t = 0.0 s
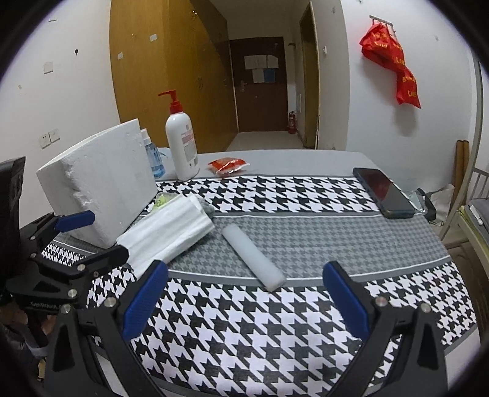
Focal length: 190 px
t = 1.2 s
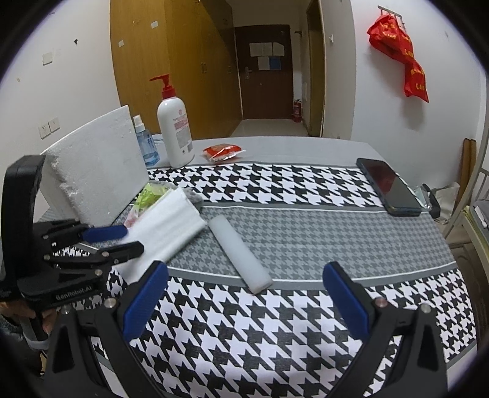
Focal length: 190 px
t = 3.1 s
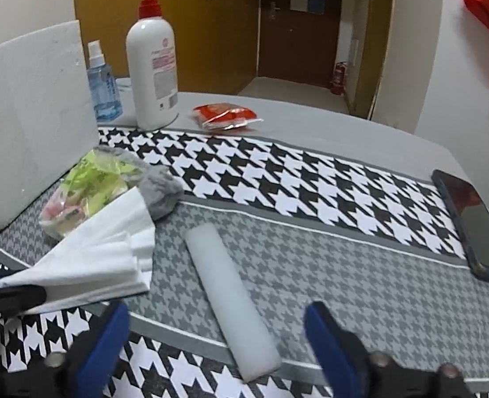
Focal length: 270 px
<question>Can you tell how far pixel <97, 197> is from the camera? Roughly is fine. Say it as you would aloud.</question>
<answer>nineteen centimetres</answer>
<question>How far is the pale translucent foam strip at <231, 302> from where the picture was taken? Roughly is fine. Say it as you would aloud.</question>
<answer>fourteen centimetres</answer>
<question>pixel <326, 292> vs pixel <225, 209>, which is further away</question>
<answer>pixel <225, 209></answer>
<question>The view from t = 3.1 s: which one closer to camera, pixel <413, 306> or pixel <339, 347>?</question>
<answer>pixel <339, 347></answer>
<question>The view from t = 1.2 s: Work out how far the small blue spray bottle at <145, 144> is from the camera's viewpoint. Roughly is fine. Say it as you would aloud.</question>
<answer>thirty-eight centimetres</answer>
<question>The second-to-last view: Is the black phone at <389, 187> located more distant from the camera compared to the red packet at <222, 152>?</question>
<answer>no</answer>
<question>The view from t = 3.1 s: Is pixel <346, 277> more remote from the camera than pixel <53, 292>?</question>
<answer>yes</answer>
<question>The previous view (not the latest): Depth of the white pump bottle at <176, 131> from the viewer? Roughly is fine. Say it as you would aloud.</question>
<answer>thirty-two centimetres</answer>
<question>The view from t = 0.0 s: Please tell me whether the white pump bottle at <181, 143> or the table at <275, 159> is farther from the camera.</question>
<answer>the table</answer>
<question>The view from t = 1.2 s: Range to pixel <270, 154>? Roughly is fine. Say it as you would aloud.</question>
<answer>thirty-eight centimetres</answer>
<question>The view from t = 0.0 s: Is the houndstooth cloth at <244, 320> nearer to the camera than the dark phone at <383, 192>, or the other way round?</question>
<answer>the houndstooth cloth</answer>
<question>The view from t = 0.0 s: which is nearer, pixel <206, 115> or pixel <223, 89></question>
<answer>pixel <206, 115></answer>
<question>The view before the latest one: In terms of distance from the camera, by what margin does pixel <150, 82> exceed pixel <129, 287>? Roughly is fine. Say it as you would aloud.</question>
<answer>one hundred one centimetres</answer>
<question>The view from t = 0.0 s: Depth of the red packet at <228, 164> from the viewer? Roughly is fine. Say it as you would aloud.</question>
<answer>thirty-eight centimetres</answer>
